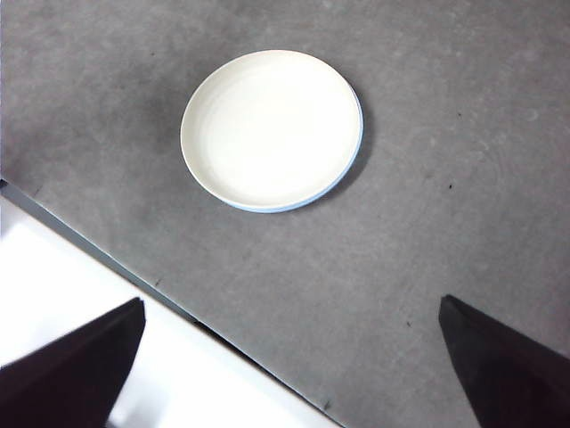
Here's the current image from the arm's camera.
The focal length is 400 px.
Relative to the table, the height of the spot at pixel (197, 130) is 0.7 inches.
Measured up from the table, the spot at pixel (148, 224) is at 0.0 inches.
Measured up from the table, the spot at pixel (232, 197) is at 0.6 inches.
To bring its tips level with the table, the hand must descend 11.2 inches.
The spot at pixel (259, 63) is 0.8 inches above the table.
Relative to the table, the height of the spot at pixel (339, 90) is 0.8 inches.
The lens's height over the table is 16.1 inches.
